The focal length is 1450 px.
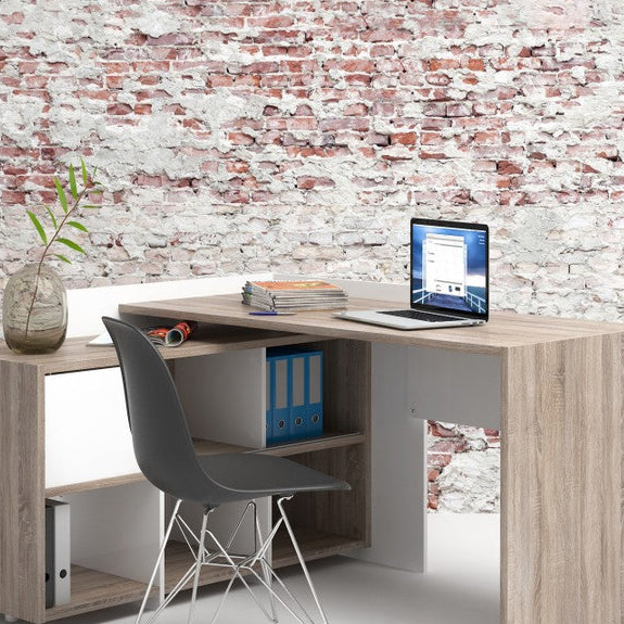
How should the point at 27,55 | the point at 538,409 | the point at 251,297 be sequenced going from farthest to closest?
the point at 27,55 > the point at 251,297 > the point at 538,409

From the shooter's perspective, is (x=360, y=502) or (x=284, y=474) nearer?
(x=284, y=474)

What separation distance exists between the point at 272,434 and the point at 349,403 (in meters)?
0.38

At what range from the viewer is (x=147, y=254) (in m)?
5.39

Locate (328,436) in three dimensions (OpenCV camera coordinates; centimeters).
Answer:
(5, 40, 467)

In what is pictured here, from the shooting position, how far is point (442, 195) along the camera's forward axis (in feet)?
17.6

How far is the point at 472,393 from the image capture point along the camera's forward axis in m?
4.32

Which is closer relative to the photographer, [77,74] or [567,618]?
[567,618]

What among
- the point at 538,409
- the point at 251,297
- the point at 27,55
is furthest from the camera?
the point at 27,55

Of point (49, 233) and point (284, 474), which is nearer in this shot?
point (284, 474)

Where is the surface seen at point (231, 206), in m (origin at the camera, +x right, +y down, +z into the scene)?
(-0.30, -0.39, 5.40)

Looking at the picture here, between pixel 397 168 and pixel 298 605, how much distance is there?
1.96 metres

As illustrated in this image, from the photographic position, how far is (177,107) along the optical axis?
5366mm

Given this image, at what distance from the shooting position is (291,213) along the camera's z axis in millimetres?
5403

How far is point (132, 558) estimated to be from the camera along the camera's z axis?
13.7 feet

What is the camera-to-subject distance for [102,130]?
5351mm

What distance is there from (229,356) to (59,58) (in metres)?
1.51

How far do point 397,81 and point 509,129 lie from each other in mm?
447

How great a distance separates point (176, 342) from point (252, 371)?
0.93 ft

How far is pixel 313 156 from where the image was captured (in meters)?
5.38

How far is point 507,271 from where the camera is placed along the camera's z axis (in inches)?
212

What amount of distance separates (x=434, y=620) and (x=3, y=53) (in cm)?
262

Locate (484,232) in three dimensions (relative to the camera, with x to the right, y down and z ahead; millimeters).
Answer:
(462, -212, 3896)
